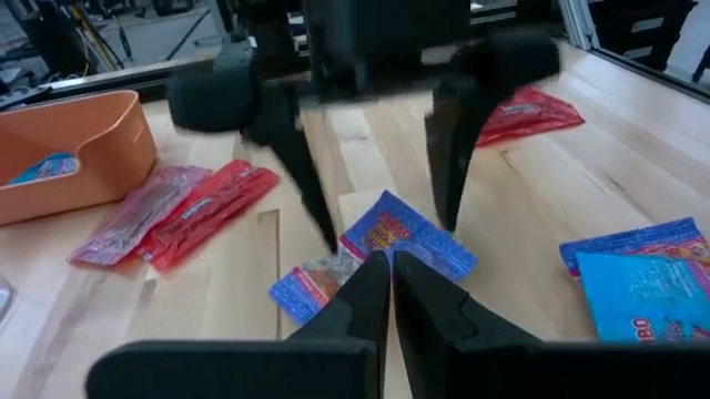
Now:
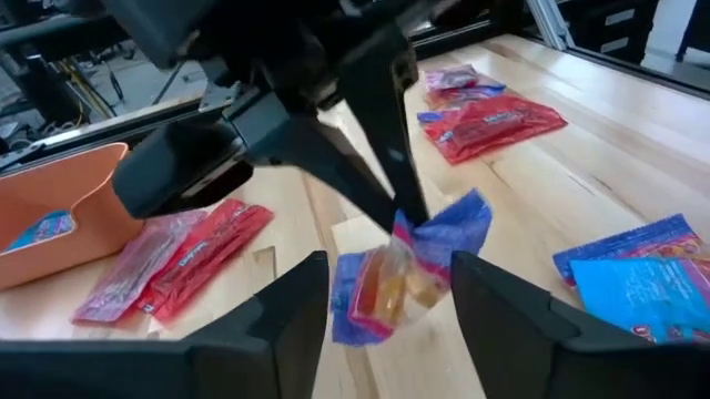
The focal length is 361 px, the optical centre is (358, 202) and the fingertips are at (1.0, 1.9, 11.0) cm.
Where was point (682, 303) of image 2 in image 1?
[686, 300]
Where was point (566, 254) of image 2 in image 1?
[573, 245]
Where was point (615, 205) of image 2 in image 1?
[625, 204]
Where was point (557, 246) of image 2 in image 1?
[565, 237]
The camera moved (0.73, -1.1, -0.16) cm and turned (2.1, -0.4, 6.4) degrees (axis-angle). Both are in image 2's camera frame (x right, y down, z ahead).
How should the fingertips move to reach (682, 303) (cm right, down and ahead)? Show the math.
In image 1: (686, 300)
Lens distortion: small
Without the rotation = (686, 300) rotated by (-2.1, 0.4, -6.4) degrees = (703, 277)
Parallax in y = 277 - 303 = -26 px
Pixels from centre = 277 - 202 = 75 px
Depth = (focal length * move down - pixels from centre * move ahead) / parallax = (361 * (-1.1) - 75 * (-0.16)) / (-26) = (-397.1 - (-12)) / (-26) = -385.1 / (-26) = 14.8 cm
Right of the camera ~ 13.5 cm
Down from the camera ~ 4.2 cm
From the fingertips = (right, down, depth) - fingertips = (13.5, 4.2, 14.8) - (1.0, 1.9, 11.0) = (12.5, 2.3, 3.8) cm
Between the fingers? no
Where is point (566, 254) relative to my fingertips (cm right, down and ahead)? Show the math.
In image 1: (573, 245)
Lens distortion: small
Without the rotation = (573, 245) rotated by (-2.1, 0.4, -6.4) degrees = (581, 234)
Parallax in y = 234 - 254 = -20 px
Pixels from centre = 234 - 202 = 32 px
Depth = (focal length * move down - pixels from centre * move ahead) / parallax = (361 * (-1.1) - 32 * (-0.16)) / (-20) = (-397.1 - (-5.12)) / (-20) = -391.98 / (-20) = 19.6 cm
Right of the camera = (x - centre x) * depth / focal length = (566 - 358) * 19.6 / 361 = 11.3 cm
Down from the camera = (y - centre y) * depth / focal length = (254 - 202) * 19.6 / 361 = 2.8 cm
From the fingertips = (right, down, depth) - fingertips = (11.3, 2.8, 19.6) - (1.0, 1.9, 11.0) = (10.3, 0.9, 8.6) cm
Between the fingers? no
